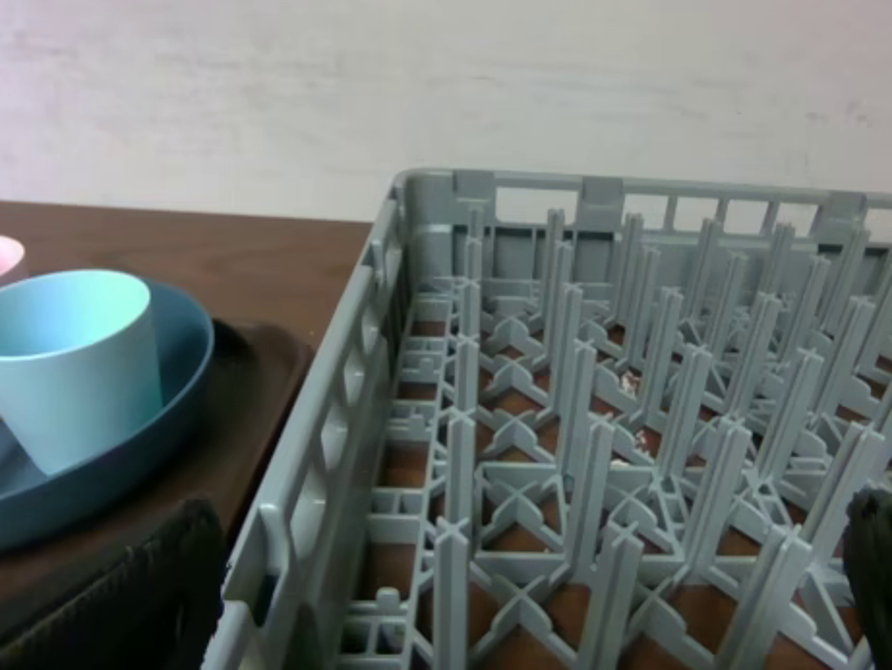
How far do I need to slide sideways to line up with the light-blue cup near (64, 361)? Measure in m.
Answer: Left 0.191 metres
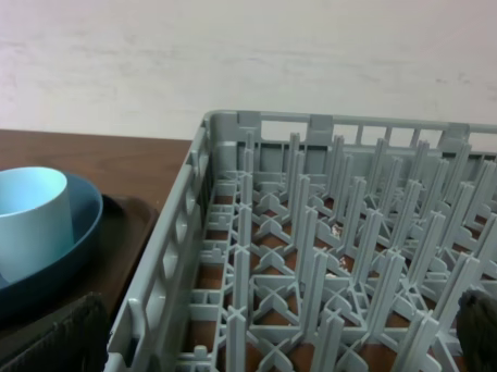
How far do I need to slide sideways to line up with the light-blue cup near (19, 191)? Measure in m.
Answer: Left 0.226 metres
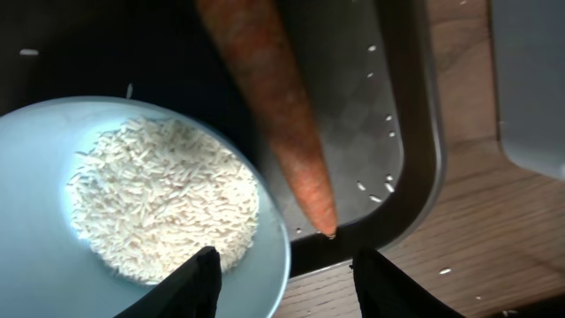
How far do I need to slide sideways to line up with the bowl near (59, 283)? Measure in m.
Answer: Left 0.100 metres
